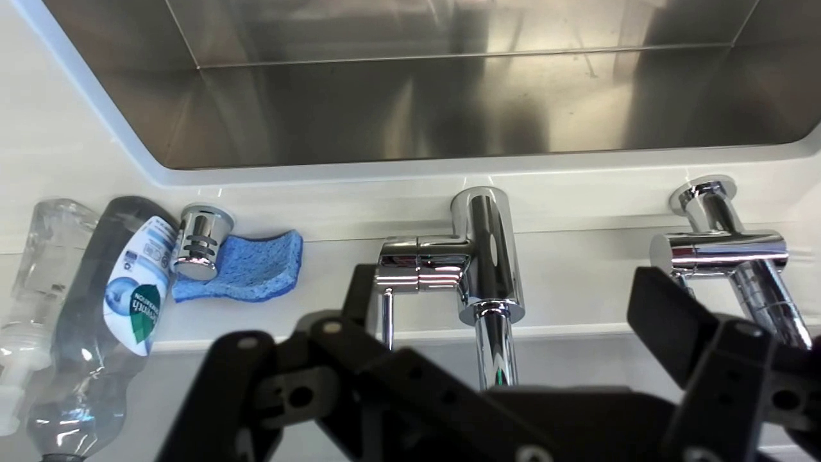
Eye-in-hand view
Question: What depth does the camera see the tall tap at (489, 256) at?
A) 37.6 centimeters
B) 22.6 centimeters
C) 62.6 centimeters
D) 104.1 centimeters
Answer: A)

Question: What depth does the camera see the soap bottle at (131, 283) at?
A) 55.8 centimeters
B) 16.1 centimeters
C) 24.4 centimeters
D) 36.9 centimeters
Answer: D)

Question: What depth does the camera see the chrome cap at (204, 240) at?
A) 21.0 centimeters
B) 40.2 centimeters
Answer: B)

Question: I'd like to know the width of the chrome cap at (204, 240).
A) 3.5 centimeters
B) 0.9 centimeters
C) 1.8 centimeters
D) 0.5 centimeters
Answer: A)

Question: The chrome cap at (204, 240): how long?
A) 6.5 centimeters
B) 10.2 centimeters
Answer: A)

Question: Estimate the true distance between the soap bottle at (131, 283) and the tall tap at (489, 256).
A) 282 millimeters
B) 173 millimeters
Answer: A)

